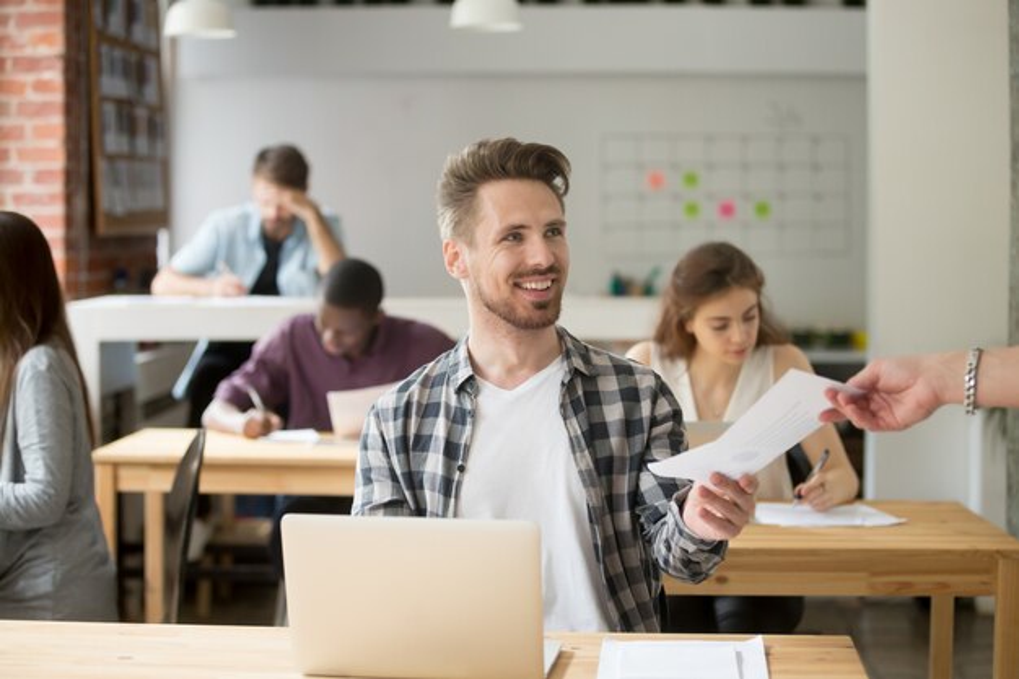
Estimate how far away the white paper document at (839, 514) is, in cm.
355.3
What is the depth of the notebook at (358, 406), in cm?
448.8
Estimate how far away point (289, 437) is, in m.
4.62
